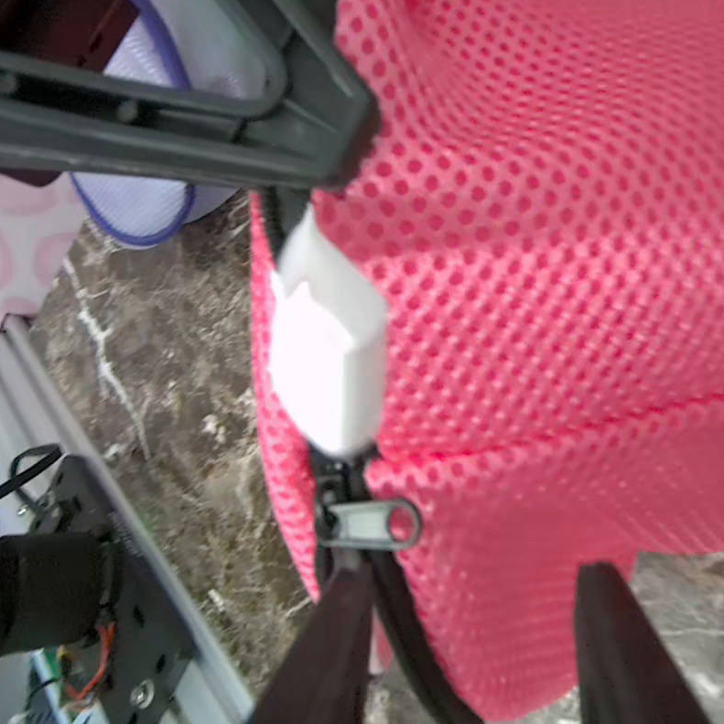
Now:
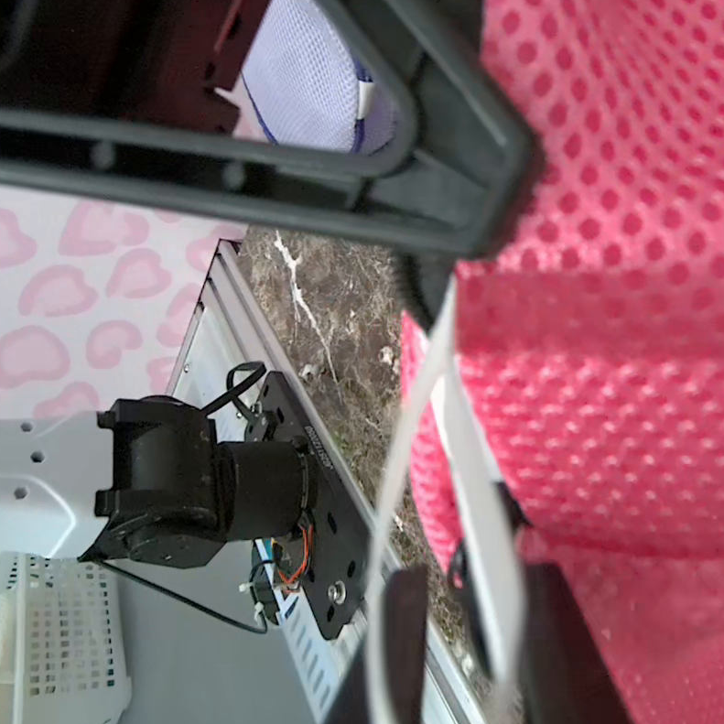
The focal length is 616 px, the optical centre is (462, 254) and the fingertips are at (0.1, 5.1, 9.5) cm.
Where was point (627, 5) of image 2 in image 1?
[429, 42]
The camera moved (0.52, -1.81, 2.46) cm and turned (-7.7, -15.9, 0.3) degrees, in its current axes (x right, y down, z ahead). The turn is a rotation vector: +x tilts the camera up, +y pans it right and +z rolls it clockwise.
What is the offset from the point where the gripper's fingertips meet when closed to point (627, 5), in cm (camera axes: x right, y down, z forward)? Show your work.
In image 1: (429, 42)
Lens distortion: small, but non-square pixels can throw off triangulation
Depth ≈ 7.5 cm
Right of the camera ≈ 2.0 cm
Down from the camera ≈ -2.9 cm
Offset = (right, down, depth) - fingertips = (2.0, -2.9, 7.5) - (0.1, 5.1, 9.5) = (1.9, -8.0, -2.0) cm
Is that point where the fingertips would close? no
